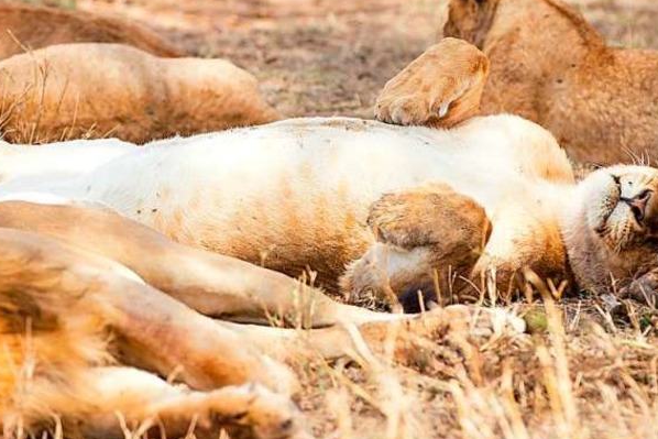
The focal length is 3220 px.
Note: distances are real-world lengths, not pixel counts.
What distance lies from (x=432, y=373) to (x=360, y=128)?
181cm

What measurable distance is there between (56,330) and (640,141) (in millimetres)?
6064

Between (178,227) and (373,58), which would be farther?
(373,58)

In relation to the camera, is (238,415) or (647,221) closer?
(238,415)

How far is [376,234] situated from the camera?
8544 millimetres

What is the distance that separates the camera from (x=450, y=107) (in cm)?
992

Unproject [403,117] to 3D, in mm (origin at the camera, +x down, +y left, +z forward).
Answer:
(-311, -226, 9813)

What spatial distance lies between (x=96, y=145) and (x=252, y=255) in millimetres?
1389

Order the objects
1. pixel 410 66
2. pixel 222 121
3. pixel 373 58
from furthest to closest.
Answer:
1. pixel 373 58
2. pixel 222 121
3. pixel 410 66

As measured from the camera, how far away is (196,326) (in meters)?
7.29

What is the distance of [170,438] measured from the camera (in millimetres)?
7001

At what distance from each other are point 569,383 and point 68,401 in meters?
1.14

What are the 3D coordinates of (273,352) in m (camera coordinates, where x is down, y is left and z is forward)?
(0.32, 0.14, 7.87)

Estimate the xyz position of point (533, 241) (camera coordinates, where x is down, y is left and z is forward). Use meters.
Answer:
(0.06, -0.57, 9.03)

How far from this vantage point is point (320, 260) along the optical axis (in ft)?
29.2

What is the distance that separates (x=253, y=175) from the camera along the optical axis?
906cm

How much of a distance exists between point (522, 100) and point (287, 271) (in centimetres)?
452

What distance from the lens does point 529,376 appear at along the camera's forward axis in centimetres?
756

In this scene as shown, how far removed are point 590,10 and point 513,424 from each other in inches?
446

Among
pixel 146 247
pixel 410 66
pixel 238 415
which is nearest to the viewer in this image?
pixel 238 415

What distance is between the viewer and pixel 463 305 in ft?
27.3

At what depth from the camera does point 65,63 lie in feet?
39.8

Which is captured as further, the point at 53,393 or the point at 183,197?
the point at 183,197
